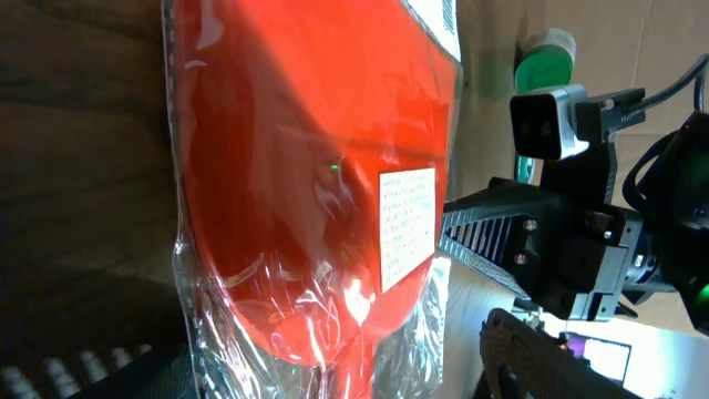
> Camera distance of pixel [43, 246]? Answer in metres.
0.077m
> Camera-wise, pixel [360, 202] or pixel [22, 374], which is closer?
Pixel [22, 374]
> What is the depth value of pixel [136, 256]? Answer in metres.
0.094m
